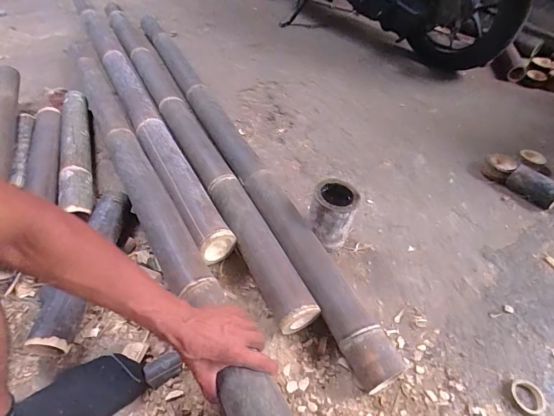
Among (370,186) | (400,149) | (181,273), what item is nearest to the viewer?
(181,273)

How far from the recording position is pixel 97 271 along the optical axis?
39.9 cm

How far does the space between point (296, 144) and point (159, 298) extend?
0.712 metres

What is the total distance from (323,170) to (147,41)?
109.2cm

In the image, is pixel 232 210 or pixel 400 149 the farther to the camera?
pixel 400 149

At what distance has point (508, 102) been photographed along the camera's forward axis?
122.6cm

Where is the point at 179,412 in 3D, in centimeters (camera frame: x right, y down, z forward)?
(-15.6, 32.5, 53.2)

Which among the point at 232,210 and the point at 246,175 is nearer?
the point at 232,210

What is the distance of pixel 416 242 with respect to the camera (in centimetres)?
80.2

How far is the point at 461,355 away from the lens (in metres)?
0.626

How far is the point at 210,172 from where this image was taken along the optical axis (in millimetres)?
830

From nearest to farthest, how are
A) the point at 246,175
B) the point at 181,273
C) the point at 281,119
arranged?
the point at 181,273, the point at 246,175, the point at 281,119

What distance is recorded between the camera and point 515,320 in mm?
679

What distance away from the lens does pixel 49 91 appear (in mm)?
1142

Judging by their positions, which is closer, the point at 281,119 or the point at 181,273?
the point at 181,273

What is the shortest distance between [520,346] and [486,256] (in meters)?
0.211

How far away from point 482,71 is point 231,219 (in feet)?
4.344

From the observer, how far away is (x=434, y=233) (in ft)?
2.719

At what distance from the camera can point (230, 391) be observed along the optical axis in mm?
460

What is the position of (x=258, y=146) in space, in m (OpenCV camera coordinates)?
(-0.057, -0.191, 1.034)

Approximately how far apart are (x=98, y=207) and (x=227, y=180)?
29.0cm

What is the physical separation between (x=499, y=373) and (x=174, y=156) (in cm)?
82.2

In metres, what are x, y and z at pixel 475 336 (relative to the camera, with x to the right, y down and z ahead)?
(0.386, 0.248, 0.653)
